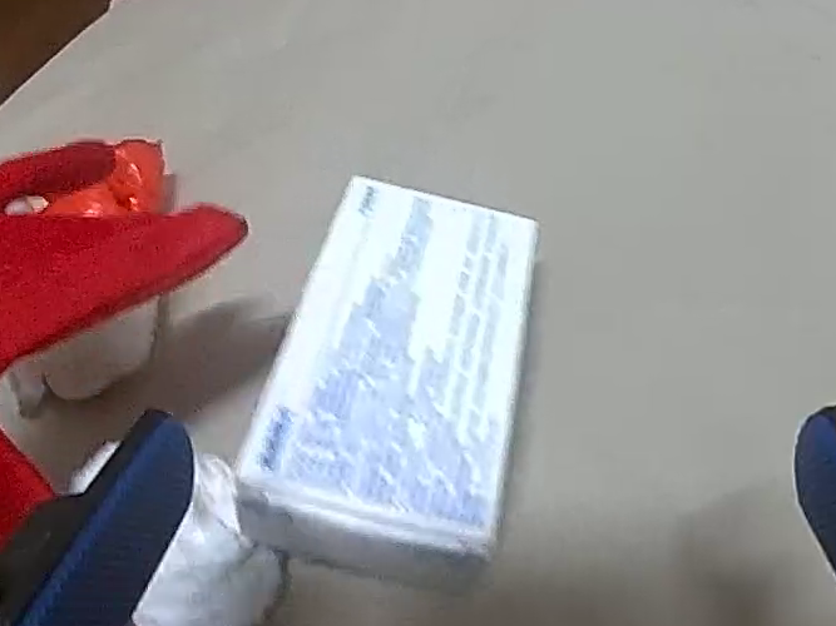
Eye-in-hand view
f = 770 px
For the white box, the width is 56 mm.
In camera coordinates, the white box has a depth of 172 mm.
